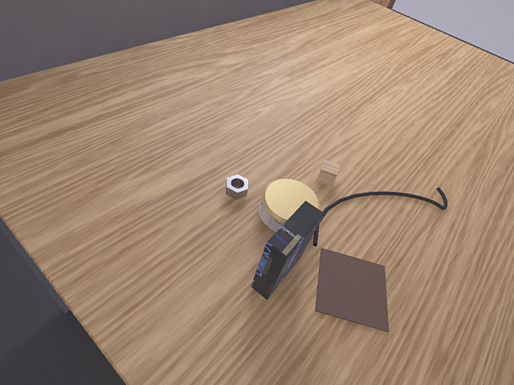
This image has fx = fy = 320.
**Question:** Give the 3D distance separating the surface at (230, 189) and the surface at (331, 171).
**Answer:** 0.168 m

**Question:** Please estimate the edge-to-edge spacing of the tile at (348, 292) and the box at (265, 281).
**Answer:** 0.027 m

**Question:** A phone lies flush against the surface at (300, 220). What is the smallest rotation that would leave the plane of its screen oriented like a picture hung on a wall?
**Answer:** 90 degrees

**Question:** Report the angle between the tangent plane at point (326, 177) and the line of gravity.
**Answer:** 0 degrees

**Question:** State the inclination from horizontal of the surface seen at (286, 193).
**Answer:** 0 degrees

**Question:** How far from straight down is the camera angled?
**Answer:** 42 degrees

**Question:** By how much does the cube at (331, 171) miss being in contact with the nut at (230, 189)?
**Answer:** 0.121 m

